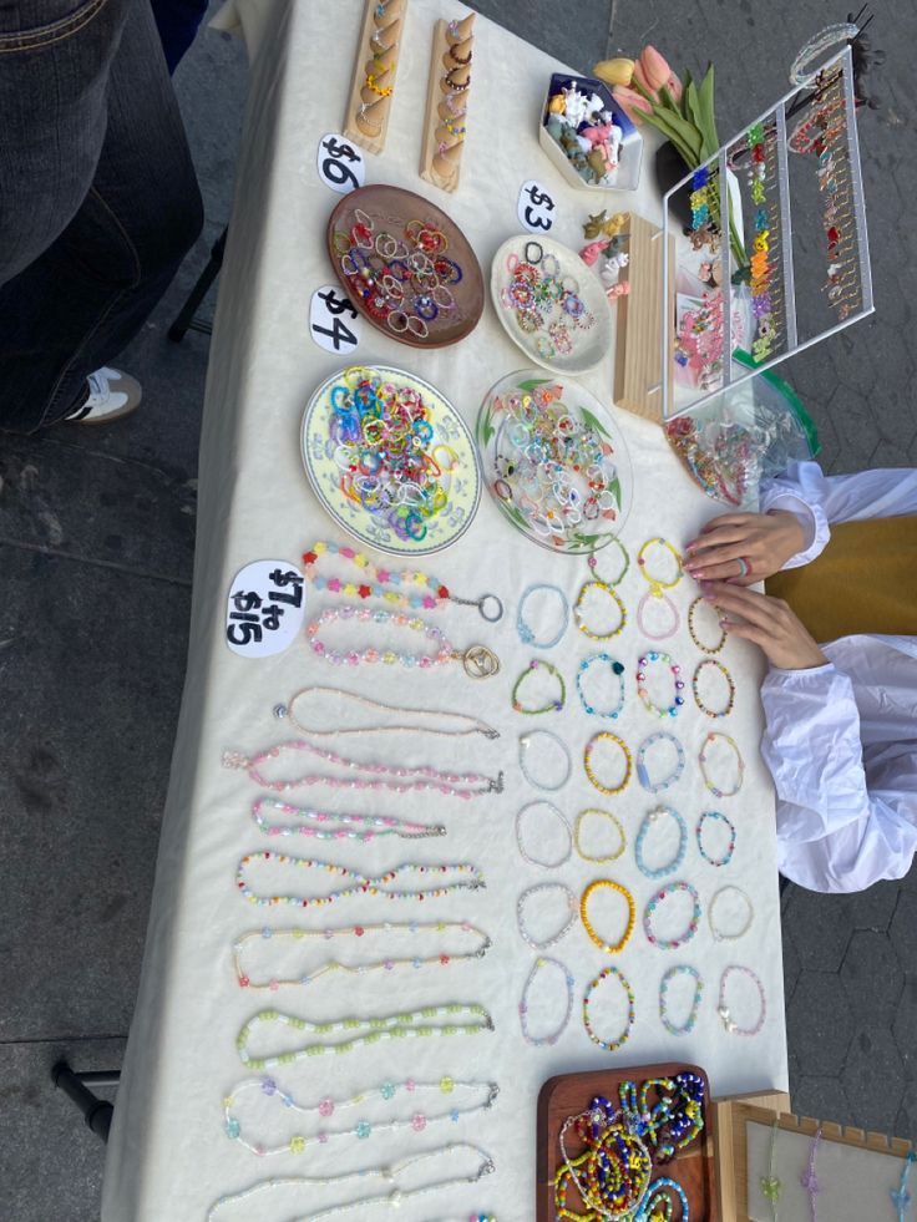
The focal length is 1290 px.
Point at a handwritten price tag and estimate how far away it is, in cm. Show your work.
Location: (264, 608)
Endpoints: (246, 657), (282, 561)
Size in the image = √((282 − 246)² + (657 − 561)²) = 103 px
Actual size ≈ 7.1 cm
Distance = focal length × actual size ÷ size in the image = 1290 × 7.1 ÷ 103 = 88.9 cm
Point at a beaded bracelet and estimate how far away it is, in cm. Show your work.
Location: (525, 1004)
Endpoints: (538, 1046), (551, 958)
Size in the image = √((551 − 538)² + (1046 − 958)²) = 89 px
Actual size ≈ 6.5 cm
Distance = focal length × actual size ÷ size in the image = 1290 × 6.5 ÷ 89 = 94.2 cm
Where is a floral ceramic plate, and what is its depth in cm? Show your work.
Location: (391, 460)
Endpoints: (329, 378), (454, 542)
Size in the image = √((454 − 329)² + (542 − 378)²) = 206 px
Actual size ≈ 15.5 cm
Distance = focal length × actual size ÷ size in the image = 1290 × 15.5 ÷ 206 = 97.1 cm
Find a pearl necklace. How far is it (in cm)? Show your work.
Location: (358, 766)
Endpoints: (223, 761), (502, 789)
Size in the image = √((502 − 223)² + (789 − 761)²) = 280 px
Actual size ≈ 20.4 cm
Distance = focal length × actual size ÷ size in the image = 1290 × 20.4 ÷ 280 = 94.0 cm
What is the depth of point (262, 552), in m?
0.91
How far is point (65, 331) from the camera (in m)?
1.16
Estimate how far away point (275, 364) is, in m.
0.94
